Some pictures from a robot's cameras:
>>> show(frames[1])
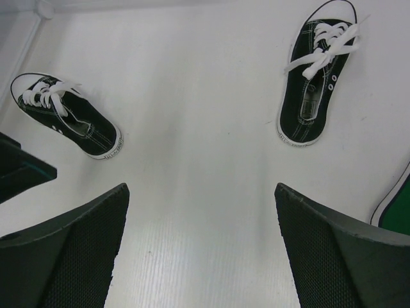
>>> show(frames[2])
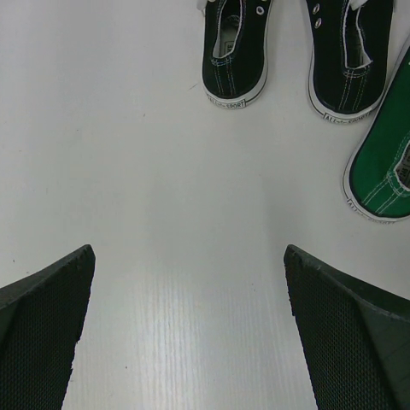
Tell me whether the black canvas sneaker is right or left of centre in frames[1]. left
